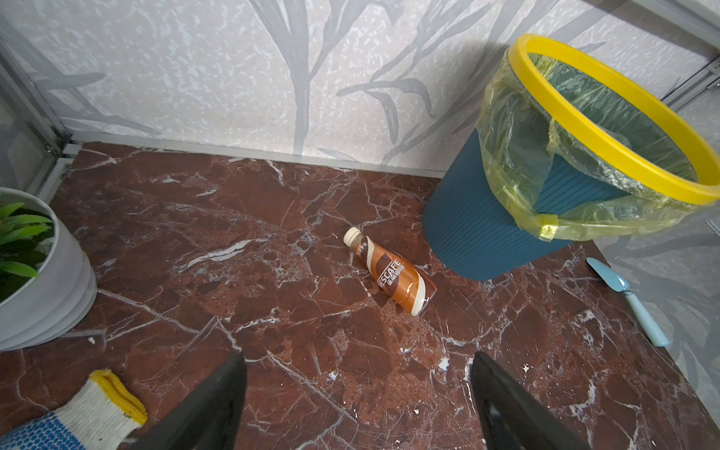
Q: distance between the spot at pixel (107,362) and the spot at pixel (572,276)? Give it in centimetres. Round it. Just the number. 83
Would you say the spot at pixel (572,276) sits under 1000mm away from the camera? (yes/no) yes
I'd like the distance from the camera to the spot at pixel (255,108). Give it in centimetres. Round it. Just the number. 45
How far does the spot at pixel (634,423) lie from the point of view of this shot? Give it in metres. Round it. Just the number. 0.43
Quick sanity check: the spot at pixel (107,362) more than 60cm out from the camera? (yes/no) no
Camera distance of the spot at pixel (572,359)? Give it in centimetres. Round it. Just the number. 46
